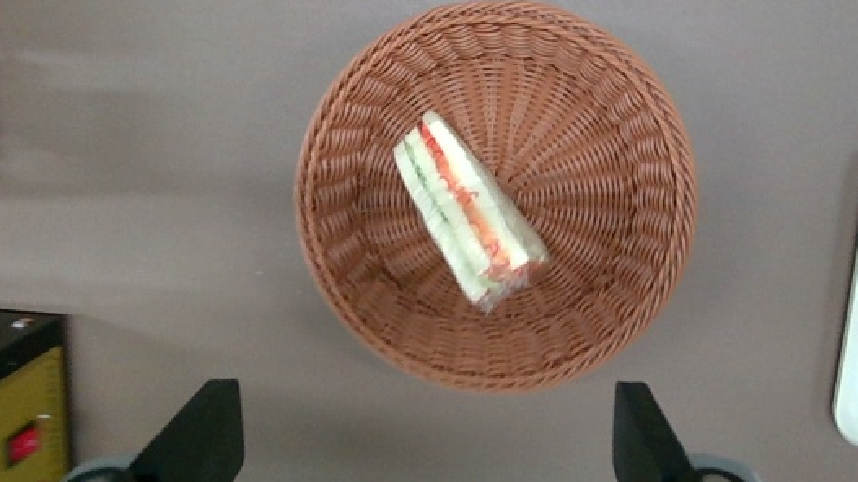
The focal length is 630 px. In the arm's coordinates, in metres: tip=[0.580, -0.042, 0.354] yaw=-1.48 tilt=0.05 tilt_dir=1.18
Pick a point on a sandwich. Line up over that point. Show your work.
Sandwich: at (468, 212)
Where the gripper would land: (474, 211)
Offset right in the image ≈ -0.004 m
Offset up in the image ≈ -0.002 m
Image right, in the arm's axes = (cos(yaw), sin(yaw)) = (cos(-1.48), sin(-1.48)) = (0.091, -0.996)
Image up, in the arm's axes = (-sin(yaw), cos(yaw)) = (0.996, 0.091)
Move = offset right * image right + offset up * image up = -0.004 * (0.091, -0.996) + (-0.002) * (0.996, 0.091) = (-0.002, 0.004) m
Goal = tip + move = (0.580, -0.042) + (-0.002, 0.004) = (0.578, -0.038) m
Length of the move = sqrt((-0.002)^2 + 0.004^2) = 0.004 m
Lined up before moving (within 0.02 m)? 0.004 < 0.02, so yes
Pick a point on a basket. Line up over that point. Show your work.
Basket: at (606, 100)
Where the gripper would land: (474, 211)
Offset right in the image ≈ 0.098 m
Offset up in the image ≈ 0.070 m
Image right, in the arm's axes = (cos(yaw), sin(yaw)) = (cos(-1.48), sin(-1.48)) = (0.091, -0.996)
Image up, in the arm's axes = (-sin(yaw), cos(yaw)) = (0.996, 0.091)
Move = offset right * image right + offset up * image up = 0.098 * (0.091, -0.996) + 0.070 * (0.996, 0.091) = (0.079, -0.091) m
Goal = tip + move = (0.580, -0.042) + (0.079, -0.091) = (0.659, -0.133) m
Length of the move = sqrt(0.079^2 + (-0.091)^2) = 0.121 m
Lined up before moving (within 0.02 m)? 0.121 >= 0.02, so no
